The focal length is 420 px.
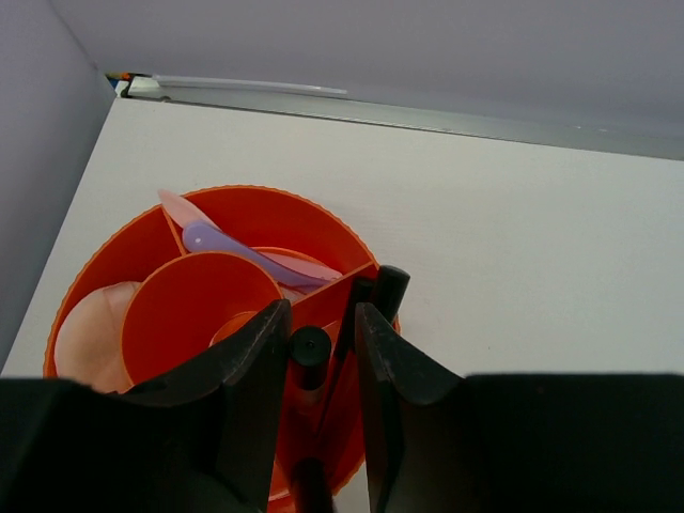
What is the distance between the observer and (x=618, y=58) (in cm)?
27.6

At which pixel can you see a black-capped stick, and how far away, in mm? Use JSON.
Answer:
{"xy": [310, 346], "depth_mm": 129}

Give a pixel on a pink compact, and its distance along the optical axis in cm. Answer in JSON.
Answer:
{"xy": [86, 337], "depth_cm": 17.3}

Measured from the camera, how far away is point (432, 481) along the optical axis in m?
0.055

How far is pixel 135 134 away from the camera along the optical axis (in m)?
0.323

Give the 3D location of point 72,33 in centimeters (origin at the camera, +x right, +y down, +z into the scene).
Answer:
(-20.8, -17.9, 32.3)

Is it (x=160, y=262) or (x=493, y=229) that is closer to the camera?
(x=160, y=262)

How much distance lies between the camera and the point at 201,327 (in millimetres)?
192

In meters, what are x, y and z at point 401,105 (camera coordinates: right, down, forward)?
(0.053, -0.131, 0.345)

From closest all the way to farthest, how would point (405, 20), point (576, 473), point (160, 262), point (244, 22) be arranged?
point (576, 473), point (160, 262), point (405, 20), point (244, 22)

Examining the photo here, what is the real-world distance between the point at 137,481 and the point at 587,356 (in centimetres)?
27.7

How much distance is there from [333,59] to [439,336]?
8.58 inches

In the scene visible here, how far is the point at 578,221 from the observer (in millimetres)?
293

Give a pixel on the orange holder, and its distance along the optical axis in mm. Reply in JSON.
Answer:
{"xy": [102, 273], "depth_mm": 187}

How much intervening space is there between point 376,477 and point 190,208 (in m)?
0.146

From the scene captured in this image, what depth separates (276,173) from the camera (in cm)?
30.8

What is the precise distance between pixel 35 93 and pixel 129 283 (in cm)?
20.9

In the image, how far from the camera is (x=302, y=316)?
178 millimetres

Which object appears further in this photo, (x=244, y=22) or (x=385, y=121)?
(x=385, y=121)

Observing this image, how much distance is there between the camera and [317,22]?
0.287m

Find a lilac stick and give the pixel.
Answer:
[241,246]
